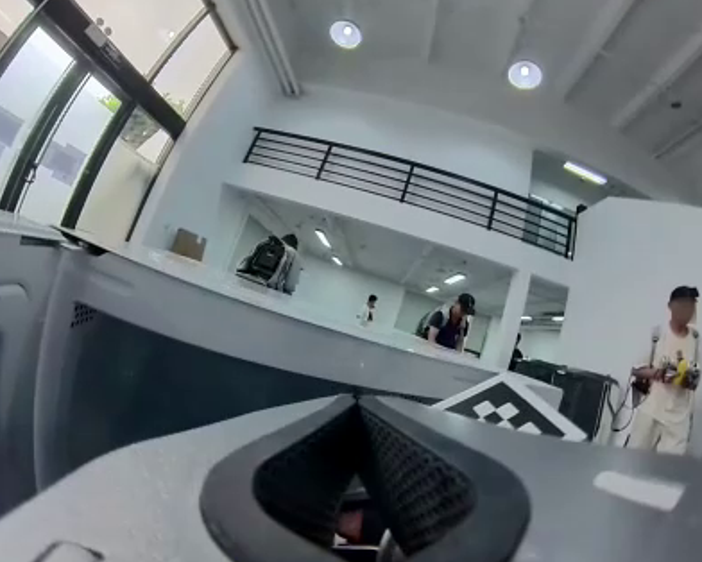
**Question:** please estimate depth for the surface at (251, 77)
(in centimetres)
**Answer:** Around 362.6 cm.

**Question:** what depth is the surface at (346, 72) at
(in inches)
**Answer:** I'd say 163.0 in.

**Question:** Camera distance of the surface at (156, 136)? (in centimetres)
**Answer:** Close to 291.1 cm.

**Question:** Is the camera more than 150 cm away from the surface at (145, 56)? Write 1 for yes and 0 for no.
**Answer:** 1

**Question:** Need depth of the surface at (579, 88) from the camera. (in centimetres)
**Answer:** 309.4 cm, roughly.

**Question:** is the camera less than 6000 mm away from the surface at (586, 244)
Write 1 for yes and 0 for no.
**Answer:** 1

